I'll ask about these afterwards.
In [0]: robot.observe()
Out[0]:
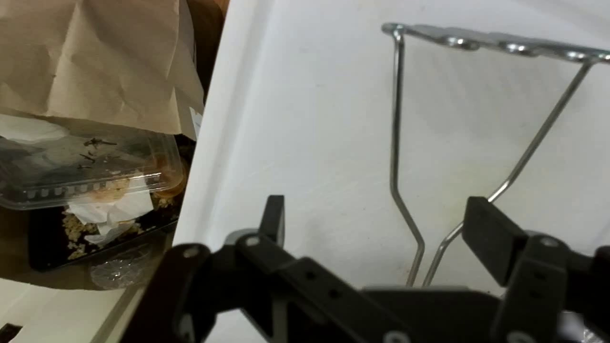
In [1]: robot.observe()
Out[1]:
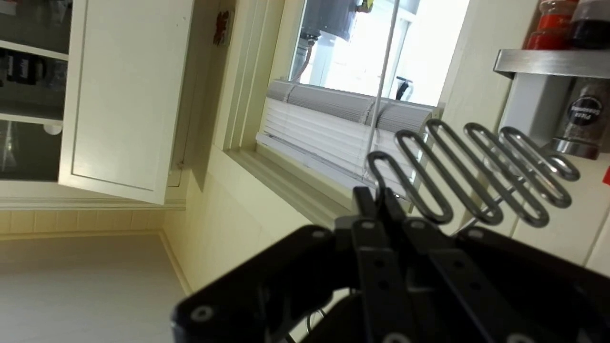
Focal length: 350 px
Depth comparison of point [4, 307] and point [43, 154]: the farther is point [43, 154].
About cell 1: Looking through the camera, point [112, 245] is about 172.2 centimeters away.
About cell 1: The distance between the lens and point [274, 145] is 114.5 centimeters.
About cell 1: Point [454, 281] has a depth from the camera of 9.0 centimeters.
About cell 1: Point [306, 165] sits 98.8 centimeters from the camera.
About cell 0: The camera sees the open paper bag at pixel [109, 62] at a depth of 35.0 centimeters.
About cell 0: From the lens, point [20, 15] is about 32.3 centimeters away.
